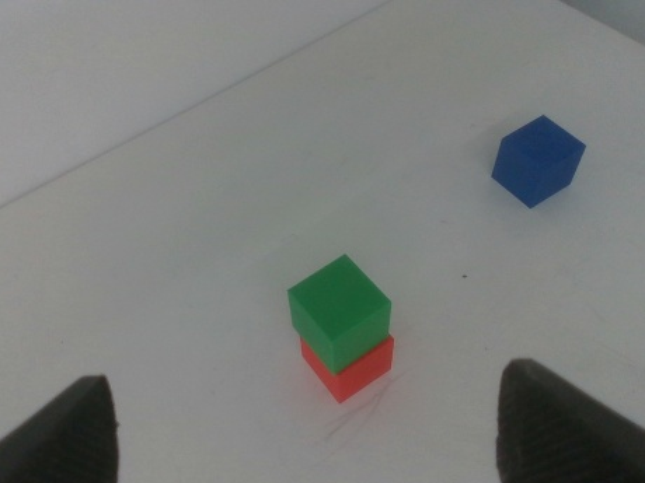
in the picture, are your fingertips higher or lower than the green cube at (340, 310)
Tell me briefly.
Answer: In the picture, the fingertips appear lower than the green cube at (340, 310).
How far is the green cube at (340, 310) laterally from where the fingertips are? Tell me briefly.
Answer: From here, 0.027 metres right.
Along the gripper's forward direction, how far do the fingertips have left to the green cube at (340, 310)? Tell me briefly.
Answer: 0.267 metres forward.
